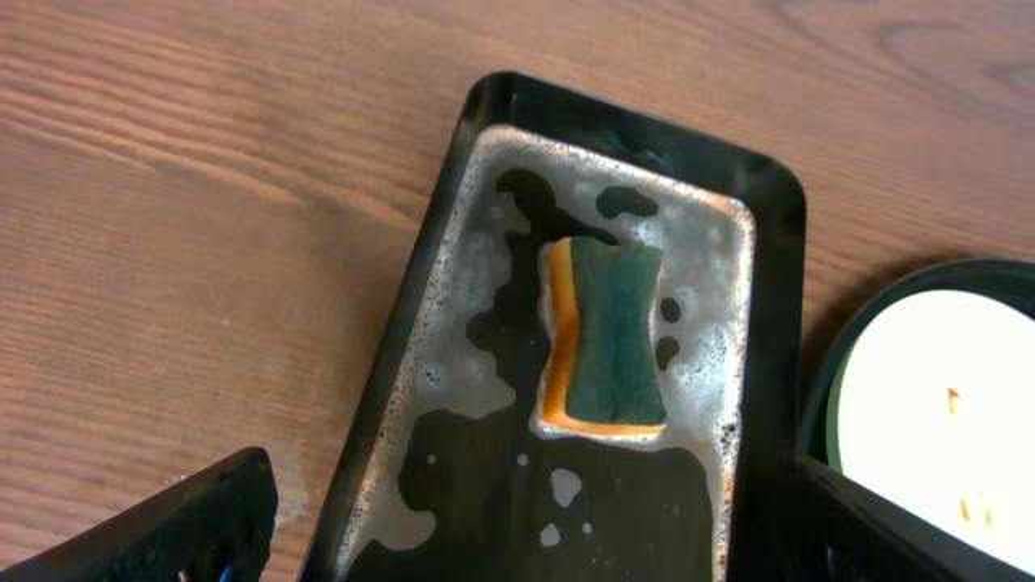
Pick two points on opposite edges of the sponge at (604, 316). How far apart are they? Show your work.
True size ≈ 8.9 cm
Endpoints: (604, 244), (604, 434)
Size in pixels = 434 − 244 = 190 px
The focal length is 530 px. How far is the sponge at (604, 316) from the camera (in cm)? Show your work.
Distance = focal length × true size ÷ size in pixels = 530 × 8.9 ÷ 190 = 24.8 cm
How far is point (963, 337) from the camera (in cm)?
30.5
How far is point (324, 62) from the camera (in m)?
0.30
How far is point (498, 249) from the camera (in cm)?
27.5
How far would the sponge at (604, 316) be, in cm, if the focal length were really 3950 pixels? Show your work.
Distance = focal length × true size ÷ size in pixels = 3950 × 8.9 ÷ 190 = 185.0 cm
